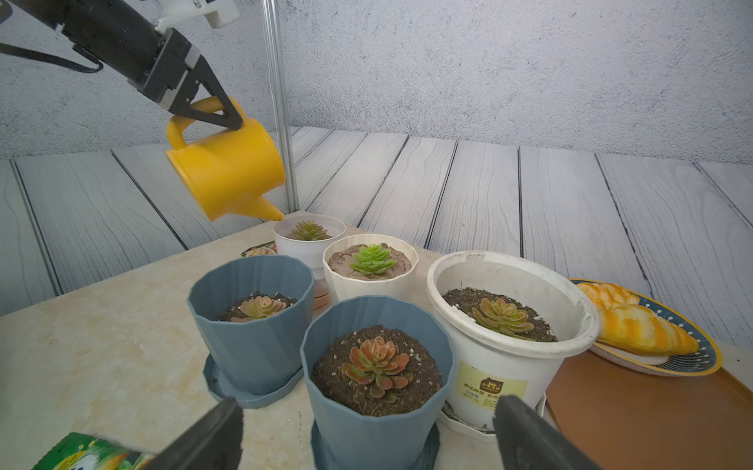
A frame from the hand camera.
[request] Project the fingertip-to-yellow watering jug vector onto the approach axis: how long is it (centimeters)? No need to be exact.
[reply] approximately 28 cm
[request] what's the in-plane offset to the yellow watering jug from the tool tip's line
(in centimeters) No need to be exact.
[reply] left: 18 cm / up: 3 cm
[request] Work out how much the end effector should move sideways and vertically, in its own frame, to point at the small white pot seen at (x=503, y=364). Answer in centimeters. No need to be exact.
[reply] right: 12 cm / down: 10 cm
